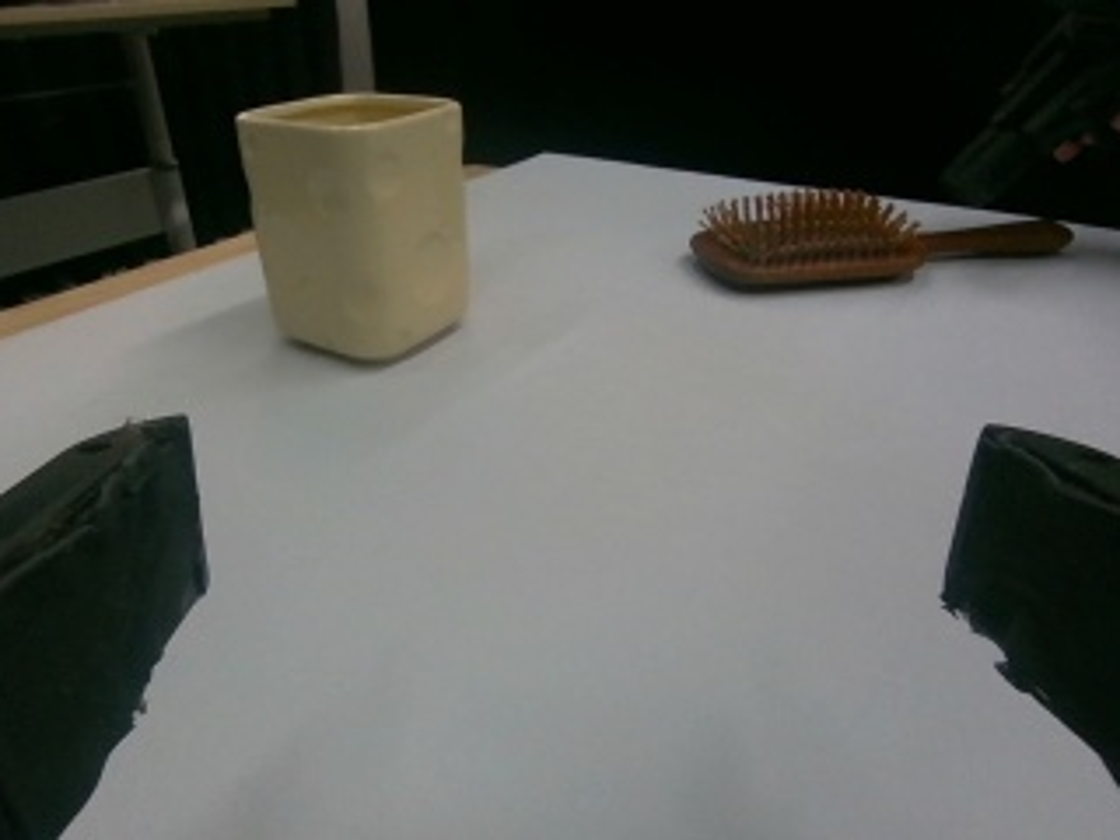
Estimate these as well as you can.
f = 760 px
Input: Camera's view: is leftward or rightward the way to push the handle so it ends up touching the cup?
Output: leftward
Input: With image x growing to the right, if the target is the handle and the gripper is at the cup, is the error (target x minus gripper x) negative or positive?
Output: positive
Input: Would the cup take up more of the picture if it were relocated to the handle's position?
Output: no
